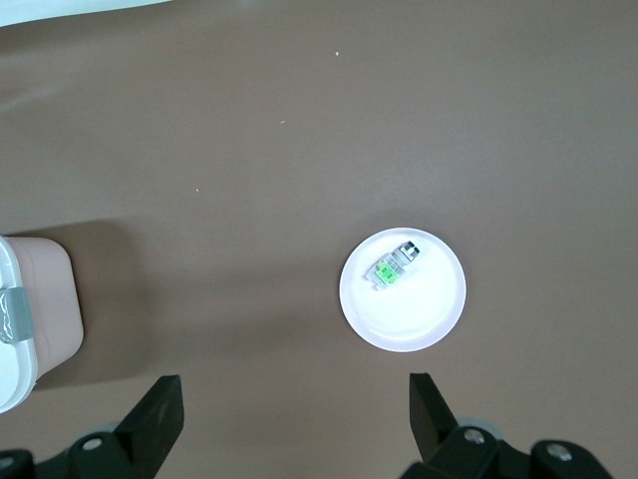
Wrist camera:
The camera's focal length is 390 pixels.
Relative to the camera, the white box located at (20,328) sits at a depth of 46.6 centimetres.
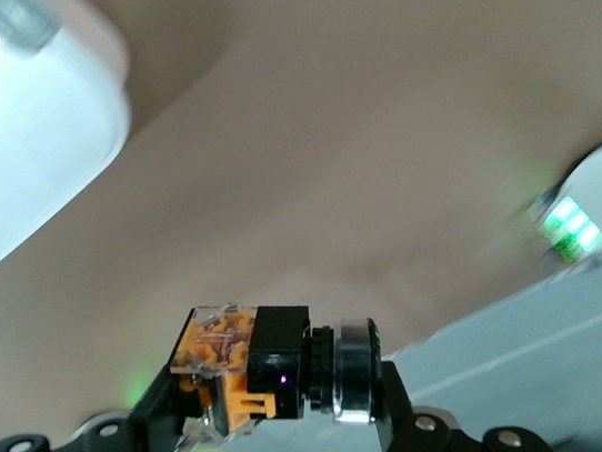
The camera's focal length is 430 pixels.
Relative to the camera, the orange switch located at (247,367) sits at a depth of 13.2 centimetres.
